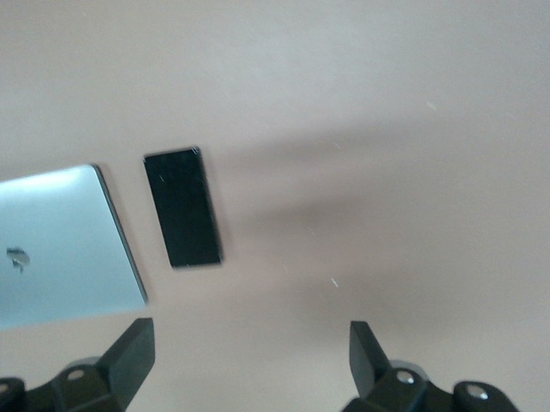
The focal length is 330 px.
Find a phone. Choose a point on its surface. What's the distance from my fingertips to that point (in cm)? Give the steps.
Where the fingertips would meet: at (255, 328), depth ≈ 16.4 cm
Phone: at (176, 175), depth ≈ 41.3 cm
Ahead = object depth − fingertip depth = 41.3 − 16.4 = 24.9 cm
Right of the fingertips ≈ -11.4 cm
Down from the fingertips ≈ -9.9 cm
Total distance = √(ahead² + right² + down²) = √(24.9² + (-11.4)² + (-9.9)²) = 29.1 cm
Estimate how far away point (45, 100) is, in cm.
40.1
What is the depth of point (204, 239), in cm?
43.9
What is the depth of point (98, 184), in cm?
42.1
